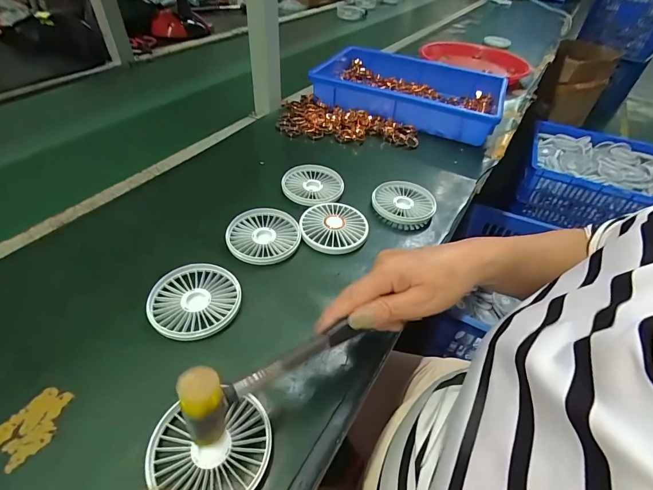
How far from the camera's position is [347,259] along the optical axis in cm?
42.0

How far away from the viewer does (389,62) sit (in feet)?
2.534

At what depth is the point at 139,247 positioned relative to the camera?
0.410 m

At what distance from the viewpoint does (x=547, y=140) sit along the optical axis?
1.472 metres

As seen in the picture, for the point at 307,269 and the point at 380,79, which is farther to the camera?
the point at 380,79

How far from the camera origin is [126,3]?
0.865m

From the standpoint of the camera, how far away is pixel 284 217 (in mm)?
448

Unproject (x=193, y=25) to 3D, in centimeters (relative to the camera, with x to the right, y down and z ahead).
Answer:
(-35.1, -58.2, 91.9)

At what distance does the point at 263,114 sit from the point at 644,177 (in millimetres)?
1486

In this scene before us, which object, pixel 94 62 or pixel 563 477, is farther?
pixel 94 62

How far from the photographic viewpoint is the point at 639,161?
1411 mm

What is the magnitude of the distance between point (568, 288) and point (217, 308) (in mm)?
309

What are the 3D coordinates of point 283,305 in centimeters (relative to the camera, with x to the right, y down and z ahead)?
(-4.4, 6.3, 36.0)

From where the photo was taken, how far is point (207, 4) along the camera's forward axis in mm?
1105

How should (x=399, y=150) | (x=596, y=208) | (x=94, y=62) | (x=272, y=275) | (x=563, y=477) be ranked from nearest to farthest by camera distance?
(x=563, y=477)
(x=272, y=275)
(x=399, y=150)
(x=94, y=62)
(x=596, y=208)

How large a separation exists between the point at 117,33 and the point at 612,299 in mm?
924

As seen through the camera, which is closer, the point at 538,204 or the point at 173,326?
the point at 173,326

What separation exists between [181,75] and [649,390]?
3.024 ft

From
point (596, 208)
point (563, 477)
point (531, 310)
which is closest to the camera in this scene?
point (563, 477)

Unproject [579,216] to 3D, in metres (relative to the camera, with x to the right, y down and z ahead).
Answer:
(0.952, -0.109, 1.304)

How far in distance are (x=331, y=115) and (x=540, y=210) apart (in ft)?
3.607

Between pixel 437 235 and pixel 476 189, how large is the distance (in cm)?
15.1

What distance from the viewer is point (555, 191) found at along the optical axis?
1295 mm
